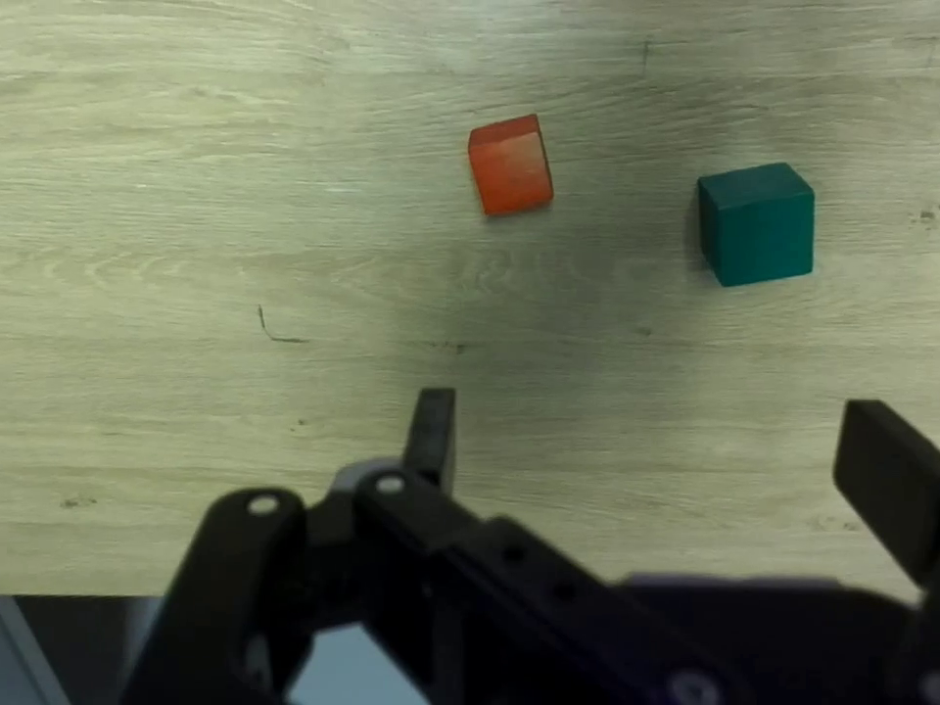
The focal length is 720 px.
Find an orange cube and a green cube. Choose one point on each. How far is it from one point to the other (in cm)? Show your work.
Orange cube: pixel (507, 143), depth ≈ 38.8 cm
Green cube: pixel (755, 202), depth ≈ 37.4 cm
Difference across the image ≈ 13.3 cm
Depth difference = 38.8 - 37.4 = 1.4 cm
Distance = sqrt(difference across the image^2 + depth difference^2) = sqrt(13.3^2 + 1.4^2) = 13.4 cm
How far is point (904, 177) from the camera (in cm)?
41.9
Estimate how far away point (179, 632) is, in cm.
8.9
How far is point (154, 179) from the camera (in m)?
0.420
